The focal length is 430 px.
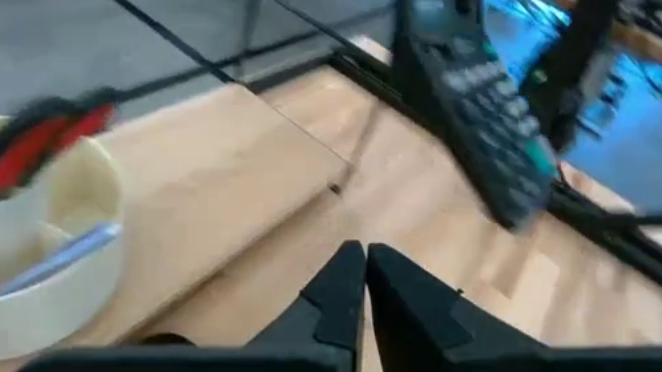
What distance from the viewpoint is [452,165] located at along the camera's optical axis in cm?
74.7

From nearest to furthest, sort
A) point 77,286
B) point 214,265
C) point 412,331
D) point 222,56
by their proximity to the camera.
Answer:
point 412,331 → point 77,286 → point 214,265 → point 222,56

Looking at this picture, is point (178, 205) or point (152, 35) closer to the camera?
point (178, 205)

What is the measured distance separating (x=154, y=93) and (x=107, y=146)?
5.270 feet

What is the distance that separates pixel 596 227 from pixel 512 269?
20.5 cm

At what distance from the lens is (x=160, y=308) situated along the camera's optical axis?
1.196ft

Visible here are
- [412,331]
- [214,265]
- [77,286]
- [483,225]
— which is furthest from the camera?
[483,225]

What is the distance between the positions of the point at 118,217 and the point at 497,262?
1.594 ft

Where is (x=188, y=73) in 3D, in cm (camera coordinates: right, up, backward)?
(-71.4, 56.0, -214.5)

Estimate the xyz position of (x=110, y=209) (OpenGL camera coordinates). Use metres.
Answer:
(-0.172, -0.018, -0.334)

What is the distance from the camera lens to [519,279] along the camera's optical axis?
1.908 ft

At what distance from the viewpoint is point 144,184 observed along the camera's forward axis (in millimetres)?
461

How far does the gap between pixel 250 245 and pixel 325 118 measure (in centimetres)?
35.1

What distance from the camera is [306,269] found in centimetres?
49.5

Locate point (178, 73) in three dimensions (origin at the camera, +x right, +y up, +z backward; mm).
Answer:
(-749, 552, -2112)

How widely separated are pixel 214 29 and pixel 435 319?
8.910ft

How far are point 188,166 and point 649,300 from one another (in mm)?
677

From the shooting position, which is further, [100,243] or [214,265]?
[214,265]

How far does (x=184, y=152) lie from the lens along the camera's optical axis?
1.689ft

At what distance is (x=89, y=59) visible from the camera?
1.995 meters

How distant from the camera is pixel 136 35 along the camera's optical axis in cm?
225.3

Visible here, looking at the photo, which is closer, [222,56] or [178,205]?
[178,205]

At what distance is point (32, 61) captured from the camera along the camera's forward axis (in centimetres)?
185.9
